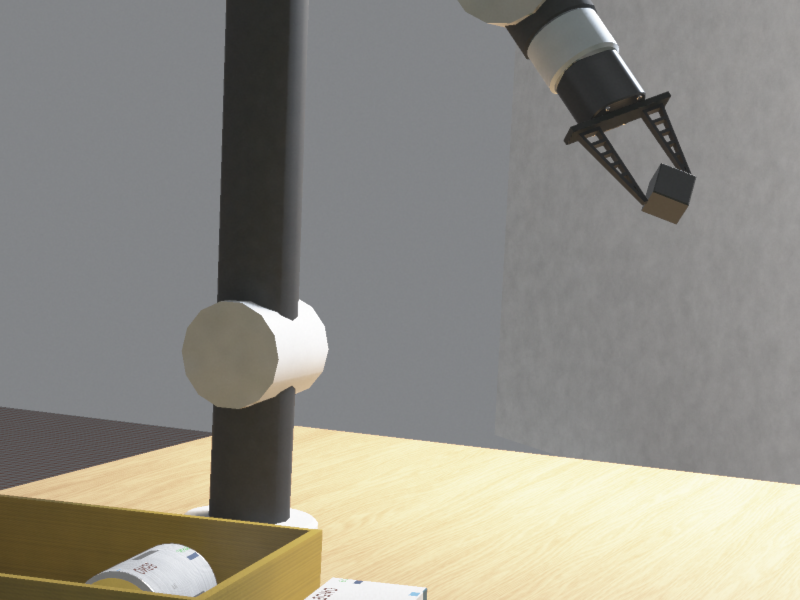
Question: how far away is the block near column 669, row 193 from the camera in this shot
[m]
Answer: 1.55 m

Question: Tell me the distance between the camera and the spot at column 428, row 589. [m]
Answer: 1.64 m

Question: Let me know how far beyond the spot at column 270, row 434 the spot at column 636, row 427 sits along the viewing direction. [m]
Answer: 4.14 m

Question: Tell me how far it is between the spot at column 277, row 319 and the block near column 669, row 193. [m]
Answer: 0.38 m

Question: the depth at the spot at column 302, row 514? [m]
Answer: 1.76 m

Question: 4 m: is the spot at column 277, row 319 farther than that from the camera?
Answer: no

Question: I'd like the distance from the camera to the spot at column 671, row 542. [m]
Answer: 1.89 m

